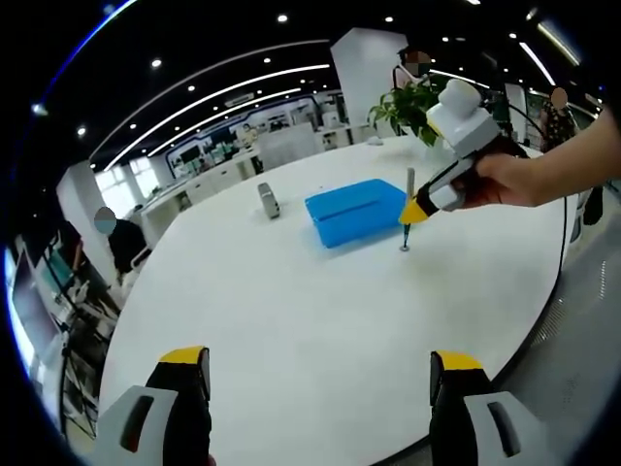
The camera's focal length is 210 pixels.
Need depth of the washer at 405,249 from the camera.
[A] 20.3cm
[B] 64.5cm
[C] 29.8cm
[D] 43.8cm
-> [C] 29.8cm
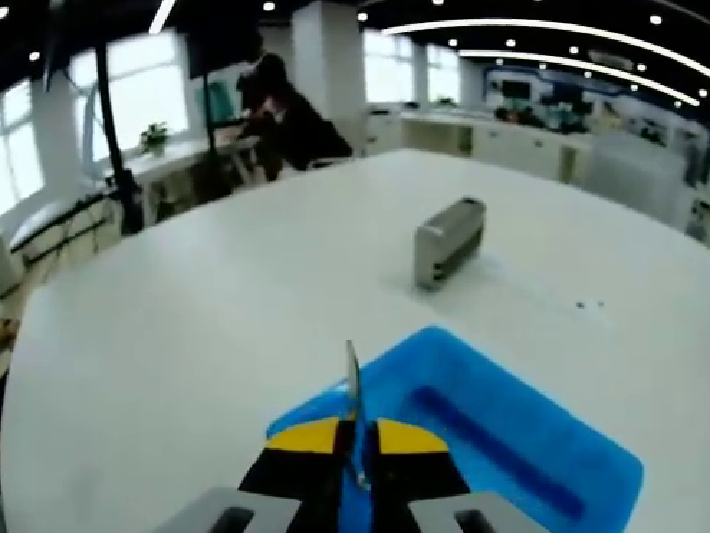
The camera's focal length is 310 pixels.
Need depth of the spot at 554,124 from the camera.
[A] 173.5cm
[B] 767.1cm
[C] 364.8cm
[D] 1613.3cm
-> [C] 364.8cm
